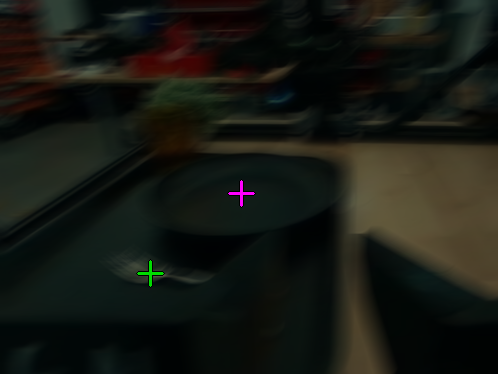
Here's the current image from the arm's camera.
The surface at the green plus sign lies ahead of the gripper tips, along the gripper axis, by 199 mm.
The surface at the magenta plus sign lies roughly 403 mm from the fingertips.
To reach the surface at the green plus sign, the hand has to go left.
